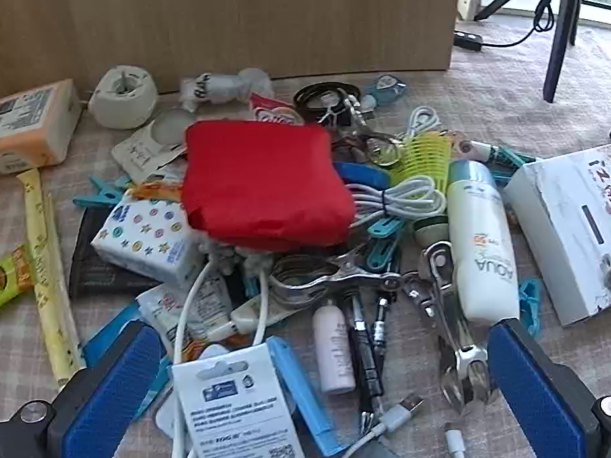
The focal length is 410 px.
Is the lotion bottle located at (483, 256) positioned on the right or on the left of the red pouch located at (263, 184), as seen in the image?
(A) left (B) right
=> B
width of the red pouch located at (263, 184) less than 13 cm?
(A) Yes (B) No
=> A
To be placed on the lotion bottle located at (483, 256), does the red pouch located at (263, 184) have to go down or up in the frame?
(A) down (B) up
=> A
